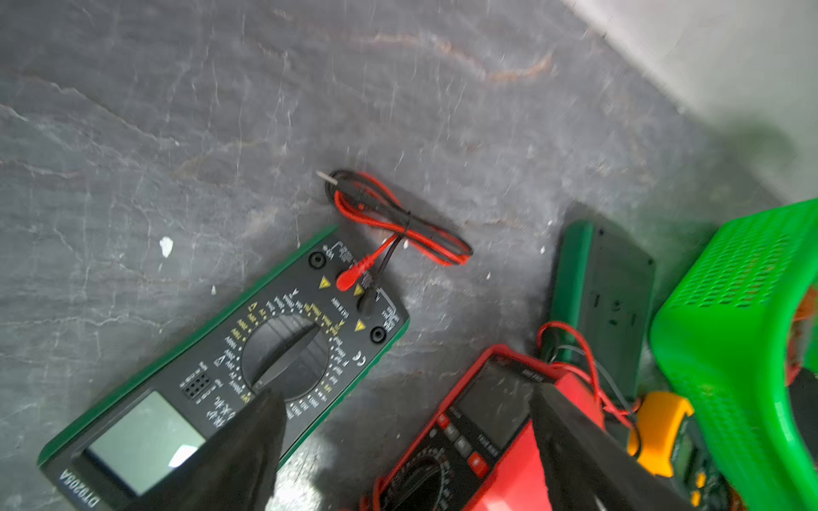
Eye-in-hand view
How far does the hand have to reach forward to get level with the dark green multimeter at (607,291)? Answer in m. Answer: 0.124 m or so.
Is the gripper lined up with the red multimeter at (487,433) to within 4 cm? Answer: No
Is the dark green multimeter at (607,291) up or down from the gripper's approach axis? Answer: In the gripper's own frame, pointing straight at the dark green multimeter at (607,291) requires the gripper to move down.
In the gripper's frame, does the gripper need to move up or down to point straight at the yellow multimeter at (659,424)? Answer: For pointing at the yellow multimeter at (659,424), the required vertical shift in the tool frame is down.
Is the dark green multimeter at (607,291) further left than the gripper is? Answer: No
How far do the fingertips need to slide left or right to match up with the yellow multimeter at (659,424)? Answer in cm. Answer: Roughly 21.0 cm to the right for the yellow multimeter at (659,424).
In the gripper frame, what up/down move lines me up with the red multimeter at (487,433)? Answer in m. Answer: The gripper's vertical error to the red multimeter at (487,433), expressed in its own frame, is 0.072 m down.
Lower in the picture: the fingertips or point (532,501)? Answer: Point (532,501) is lower in the picture.
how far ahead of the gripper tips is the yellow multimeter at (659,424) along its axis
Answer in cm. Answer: Approx. 8.7 cm.
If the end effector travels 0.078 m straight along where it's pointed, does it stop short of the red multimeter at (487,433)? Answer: No
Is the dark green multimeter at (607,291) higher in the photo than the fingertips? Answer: Yes.
